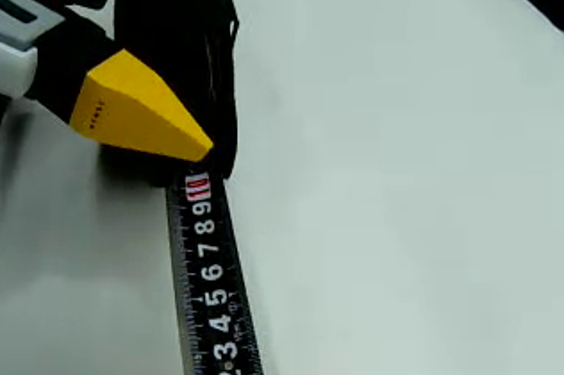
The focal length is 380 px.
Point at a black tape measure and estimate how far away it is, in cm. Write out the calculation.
Location: (215, 315)
Endpoints: (180, 314), (246, 300)
Apparent span = √((246 − 180)² + (314 − 300)²) = 67 px
True span ≈ 2.3 cm
Distance from the camera = focal length × true span / apparent span = 380 × 2.3 / 67 = 13.0 cm
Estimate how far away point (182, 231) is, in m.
0.145
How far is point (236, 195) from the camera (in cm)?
16.9
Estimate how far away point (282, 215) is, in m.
0.163
